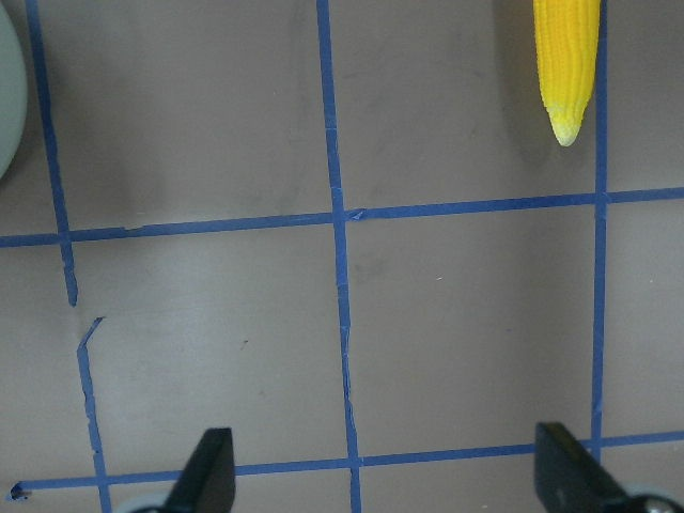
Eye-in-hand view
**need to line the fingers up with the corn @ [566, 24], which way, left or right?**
It's right for the corn.

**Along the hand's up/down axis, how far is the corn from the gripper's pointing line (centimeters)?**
Shift 21.5 centimeters up to line up.

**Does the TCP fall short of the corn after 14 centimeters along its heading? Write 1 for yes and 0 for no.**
1

